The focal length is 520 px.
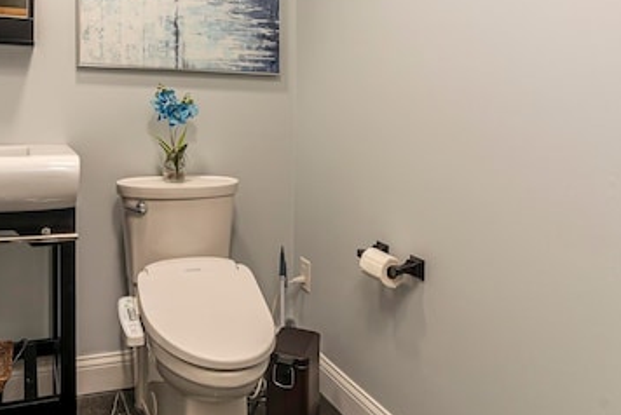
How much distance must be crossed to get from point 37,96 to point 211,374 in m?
1.10

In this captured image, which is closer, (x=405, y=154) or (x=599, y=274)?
(x=599, y=274)

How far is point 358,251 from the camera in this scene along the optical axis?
5.69 feet

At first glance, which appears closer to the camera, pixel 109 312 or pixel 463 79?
pixel 463 79

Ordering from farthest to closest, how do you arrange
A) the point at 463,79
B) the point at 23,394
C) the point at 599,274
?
the point at 23,394 → the point at 463,79 → the point at 599,274

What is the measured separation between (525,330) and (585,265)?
0.21 m

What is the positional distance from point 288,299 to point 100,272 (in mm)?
761

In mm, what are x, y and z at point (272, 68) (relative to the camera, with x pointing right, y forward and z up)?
(-154, 1987, 542)

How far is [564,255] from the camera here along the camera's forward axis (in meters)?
1.16

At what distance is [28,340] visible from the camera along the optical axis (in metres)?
1.67

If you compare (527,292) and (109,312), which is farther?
(109,312)

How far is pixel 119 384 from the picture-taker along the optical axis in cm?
185

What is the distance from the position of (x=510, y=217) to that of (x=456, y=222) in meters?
0.16

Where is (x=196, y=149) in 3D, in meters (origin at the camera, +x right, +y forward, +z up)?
(-0.44, 1.89, 0.22)

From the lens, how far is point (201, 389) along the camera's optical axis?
4.10 feet

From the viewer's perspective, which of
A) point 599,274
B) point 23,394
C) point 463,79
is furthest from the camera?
point 23,394

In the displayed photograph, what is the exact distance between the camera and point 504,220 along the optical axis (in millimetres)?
1274

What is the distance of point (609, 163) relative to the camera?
1.07 metres

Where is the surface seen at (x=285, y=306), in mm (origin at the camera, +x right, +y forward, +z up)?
(-115, 2110, -393)

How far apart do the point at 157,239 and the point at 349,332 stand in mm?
724

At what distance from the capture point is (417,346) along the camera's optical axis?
1.54 m

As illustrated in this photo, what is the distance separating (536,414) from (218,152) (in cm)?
126

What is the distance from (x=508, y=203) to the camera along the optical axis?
1.26m
